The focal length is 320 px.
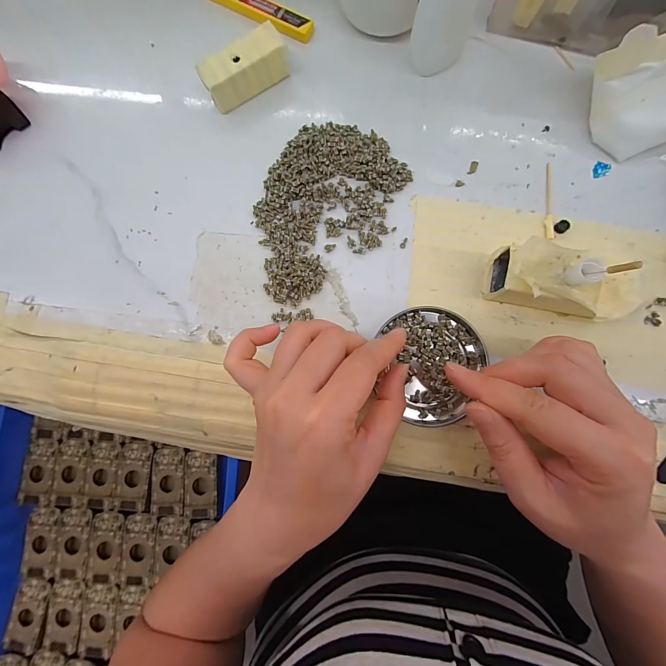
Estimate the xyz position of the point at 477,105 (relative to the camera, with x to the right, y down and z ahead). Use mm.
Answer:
(113, -177, 241)

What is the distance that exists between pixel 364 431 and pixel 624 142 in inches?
10.98

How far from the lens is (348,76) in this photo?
25.3cm

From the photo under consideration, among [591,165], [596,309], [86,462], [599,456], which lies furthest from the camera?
[86,462]

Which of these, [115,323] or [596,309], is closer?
[596,309]

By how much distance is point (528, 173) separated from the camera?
0.23m

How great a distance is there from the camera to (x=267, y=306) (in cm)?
23.9

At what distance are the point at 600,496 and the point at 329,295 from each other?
18.4 cm

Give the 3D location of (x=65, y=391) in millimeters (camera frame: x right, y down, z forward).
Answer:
(-194, 42, 239)

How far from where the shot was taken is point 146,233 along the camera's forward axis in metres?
0.25

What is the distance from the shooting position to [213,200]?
0.820 feet

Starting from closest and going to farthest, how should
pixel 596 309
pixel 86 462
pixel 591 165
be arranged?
pixel 596 309 < pixel 591 165 < pixel 86 462

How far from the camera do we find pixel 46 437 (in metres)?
0.52

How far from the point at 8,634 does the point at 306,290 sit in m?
0.70

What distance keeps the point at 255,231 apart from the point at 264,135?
0.270 feet

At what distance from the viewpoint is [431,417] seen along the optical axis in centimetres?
22.3

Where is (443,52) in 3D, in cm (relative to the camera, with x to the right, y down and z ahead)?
(8.3, -21.0, 23.2)

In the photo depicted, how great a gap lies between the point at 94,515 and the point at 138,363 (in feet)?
1.43

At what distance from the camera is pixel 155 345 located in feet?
0.80

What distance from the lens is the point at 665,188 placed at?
230mm

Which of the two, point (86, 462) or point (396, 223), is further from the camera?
point (86, 462)

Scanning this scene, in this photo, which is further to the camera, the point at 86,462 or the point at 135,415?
the point at 86,462
